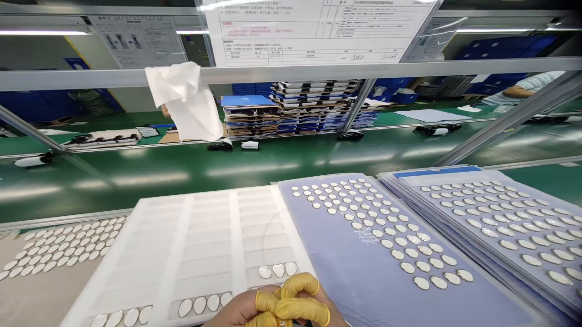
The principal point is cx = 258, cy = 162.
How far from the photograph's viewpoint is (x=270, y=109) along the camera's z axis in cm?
98.7

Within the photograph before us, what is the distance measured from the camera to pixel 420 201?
502 millimetres

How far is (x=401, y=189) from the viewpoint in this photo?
0.55m

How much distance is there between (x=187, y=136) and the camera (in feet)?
0.93

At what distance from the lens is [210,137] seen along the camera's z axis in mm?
282

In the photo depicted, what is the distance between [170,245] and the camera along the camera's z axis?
36.9cm

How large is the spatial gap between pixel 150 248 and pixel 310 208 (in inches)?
18.72

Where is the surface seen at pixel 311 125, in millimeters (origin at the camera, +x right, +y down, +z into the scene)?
(412, -376, 1102)

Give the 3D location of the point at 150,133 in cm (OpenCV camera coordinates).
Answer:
(-84.6, -30.7, 111.9)

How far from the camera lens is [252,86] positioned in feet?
11.23

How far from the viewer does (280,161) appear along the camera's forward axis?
1.49 metres

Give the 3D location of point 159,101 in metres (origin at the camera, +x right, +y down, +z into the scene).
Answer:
(-0.151, -0.123, 0.218)

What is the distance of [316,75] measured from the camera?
84.3 centimetres

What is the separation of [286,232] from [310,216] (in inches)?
4.45
